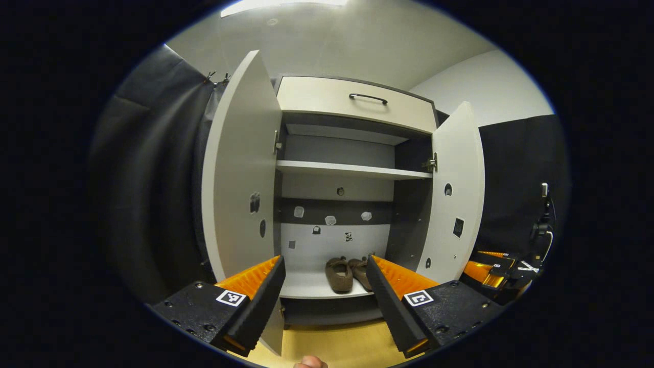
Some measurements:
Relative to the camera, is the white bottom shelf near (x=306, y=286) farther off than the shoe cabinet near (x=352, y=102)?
yes

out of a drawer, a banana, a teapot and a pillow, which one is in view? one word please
drawer

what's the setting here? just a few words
in front of an open cabinet

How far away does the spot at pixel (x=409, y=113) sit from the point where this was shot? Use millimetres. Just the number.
361

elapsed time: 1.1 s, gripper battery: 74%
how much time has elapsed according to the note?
the elapsed time is 1.1 s.

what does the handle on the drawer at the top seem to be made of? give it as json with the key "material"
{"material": "metal"}

